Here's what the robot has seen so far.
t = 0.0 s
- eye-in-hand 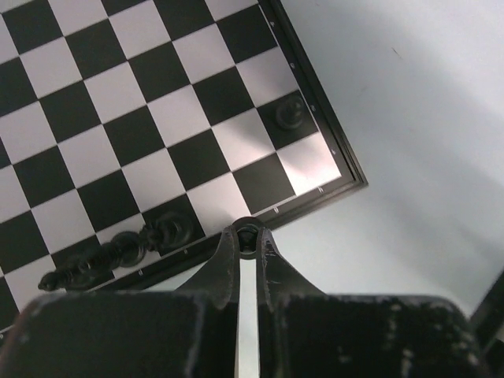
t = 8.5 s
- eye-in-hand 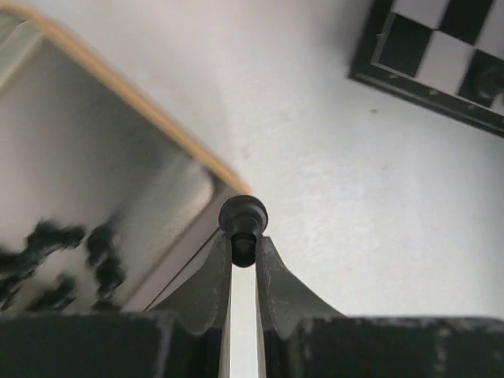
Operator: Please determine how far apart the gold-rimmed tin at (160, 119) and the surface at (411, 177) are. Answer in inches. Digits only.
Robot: 8.3
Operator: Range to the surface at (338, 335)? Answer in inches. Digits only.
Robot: 1.3
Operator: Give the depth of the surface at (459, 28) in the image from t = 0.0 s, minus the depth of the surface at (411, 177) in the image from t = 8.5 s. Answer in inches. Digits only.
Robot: -2.4
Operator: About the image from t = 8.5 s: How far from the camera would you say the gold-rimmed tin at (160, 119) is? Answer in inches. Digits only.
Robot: 8.4
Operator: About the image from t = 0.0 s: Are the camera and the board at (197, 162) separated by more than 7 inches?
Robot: Yes
